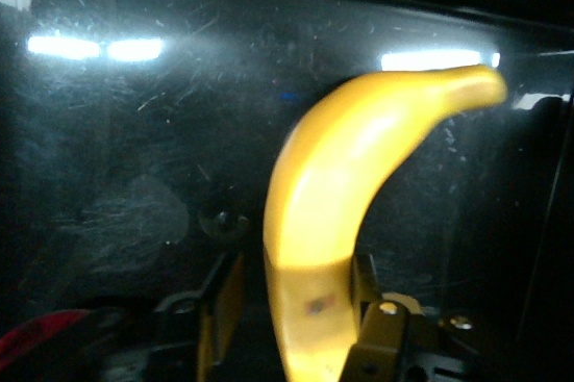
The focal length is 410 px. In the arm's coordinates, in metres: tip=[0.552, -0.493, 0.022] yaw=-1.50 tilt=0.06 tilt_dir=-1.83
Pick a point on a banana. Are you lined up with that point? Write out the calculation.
Banana: pixel (343, 183)
Spot straight below the gripper: (295, 289)
Error right in the image ~ 0.017 m
Error up in the image ~ 0.047 m
Image right, in the arm's axes = (cos(yaw), sin(yaw)) = (cos(-1.50), sin(-1.50)) = (0.071, -0.997)
Image up, in the arm's axes = (-sin(yaw), cos(yaw)) = (0.997, 0.071)
Move = error right * image right + error up * image up = 0.017 * (0.071, -0.997) + 0.047 * (0.997, 0.071) = (0.048, -0.014) m
Target = tip + move = (0.552, -0.493) + (0.048, -0.014) = (0.600, -0.507) m
Distance to move = sqrt(0.048**2 + (-0.014)**2) = 0.050 m
Lined up (within 0.02 m)? 0.050 >= 0.02, so no
